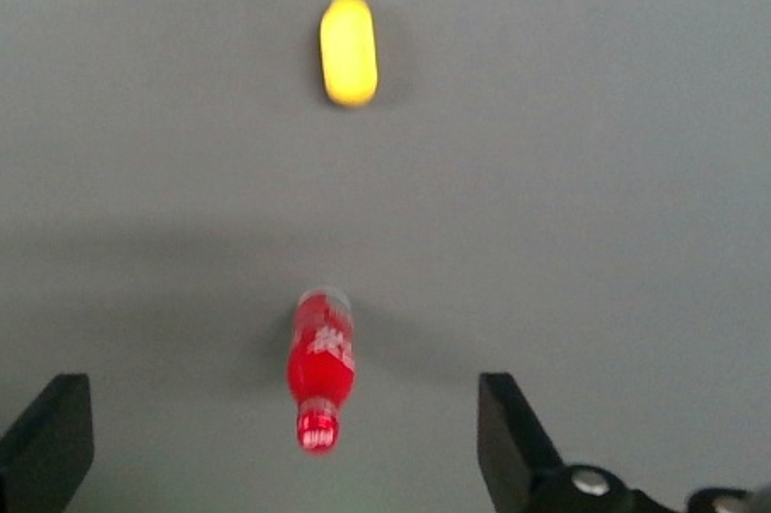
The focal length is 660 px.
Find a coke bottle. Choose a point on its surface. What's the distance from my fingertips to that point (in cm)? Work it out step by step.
Where the fingertips would meet: pixel (277, 386), depth ≈ 15.5 cm
Coke bottle: pixel (319, 363), depth ≈ 48.1 cm
Forward = object depth - fingertip depth = 48.1 - 15.5 = 32.6 cm
Right of the fingertips ≈ 1.1 cm
Down from the fingertips ≈ 9.5 cm
Distance = sqrt(forward^2 + right^2 + down^2) = sqrt(32.6^2 + 1.1^2 + 9.5^2) = 34.0 cm
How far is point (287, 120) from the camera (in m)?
0.577
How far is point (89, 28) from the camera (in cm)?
56.4
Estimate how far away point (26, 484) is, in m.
0.114
